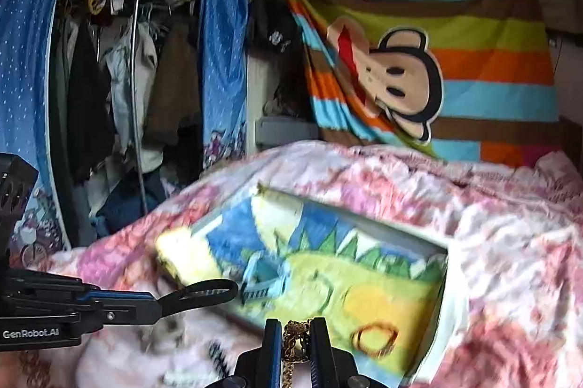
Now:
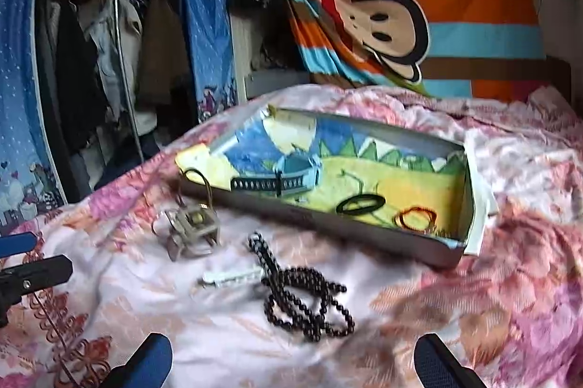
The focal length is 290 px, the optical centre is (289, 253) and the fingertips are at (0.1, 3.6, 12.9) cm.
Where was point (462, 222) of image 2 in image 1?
[423, 344]
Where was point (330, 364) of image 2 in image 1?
out of view
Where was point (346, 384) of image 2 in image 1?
out of view
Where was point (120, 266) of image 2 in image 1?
[95, 352]
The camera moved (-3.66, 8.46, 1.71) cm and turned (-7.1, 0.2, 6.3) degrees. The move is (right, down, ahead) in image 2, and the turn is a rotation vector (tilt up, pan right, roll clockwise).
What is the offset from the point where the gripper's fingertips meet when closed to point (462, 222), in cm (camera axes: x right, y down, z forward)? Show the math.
Same point in image 1: (423, 344)
Lens distortion: too large to triangulate
Depth ≈ 27.6 cm
Right of the camera ≈ 19.0 cm
Down from the camera ≈ -3.4 cm
From the fingertips = (right, down, depth) - fingertips = (19.0, -3.4, 27.6) - (0.1, 3.6, 12.9) = (18.9, -7.0, 14.7) cm
Would the fingertips close on that exact spot? no
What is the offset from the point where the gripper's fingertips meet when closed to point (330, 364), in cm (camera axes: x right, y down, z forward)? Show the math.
Same point in image 1: out of view, so can't triangulate
Depth ≈ 17.0 cm
Right of the camera ≈ 2.5 cm
Down from the camera ≈ 6.9 cm
From the fingertips = (right, down, depth) - fingertips = (2.5, 6.9, 17.0) - (0.1, 3.6, 12.9) = (2.4, 3.3, 4.1) cm
Would the fingertips close on that exact spot? no
